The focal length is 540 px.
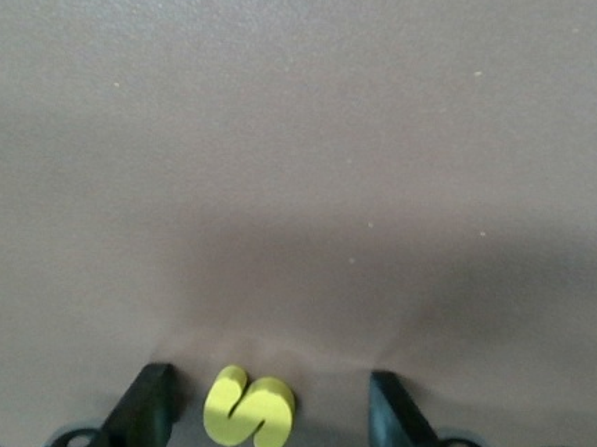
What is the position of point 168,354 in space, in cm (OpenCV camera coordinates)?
(-3.7, 3.7, 15.4)

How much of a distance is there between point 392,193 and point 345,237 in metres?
0.017

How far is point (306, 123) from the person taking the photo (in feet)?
0.452

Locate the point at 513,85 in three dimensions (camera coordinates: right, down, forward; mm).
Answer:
(54, -35, 131)

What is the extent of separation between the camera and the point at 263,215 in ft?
0.471

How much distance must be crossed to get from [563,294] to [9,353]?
156 mm

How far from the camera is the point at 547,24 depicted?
0.128 m

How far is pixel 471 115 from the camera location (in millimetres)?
134

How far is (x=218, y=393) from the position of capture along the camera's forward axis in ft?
0.483

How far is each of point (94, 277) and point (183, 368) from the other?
0.118ft

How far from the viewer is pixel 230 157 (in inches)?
5.55

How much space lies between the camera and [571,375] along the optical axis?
0.479ft

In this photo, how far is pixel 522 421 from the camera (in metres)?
0.150

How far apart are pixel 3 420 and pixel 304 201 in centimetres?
11.2

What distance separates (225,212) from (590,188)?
9.5 cm

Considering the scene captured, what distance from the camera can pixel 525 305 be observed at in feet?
0.469

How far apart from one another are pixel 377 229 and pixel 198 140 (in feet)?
0.172

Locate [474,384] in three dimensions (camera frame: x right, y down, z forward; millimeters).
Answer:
(49, 44, 149)
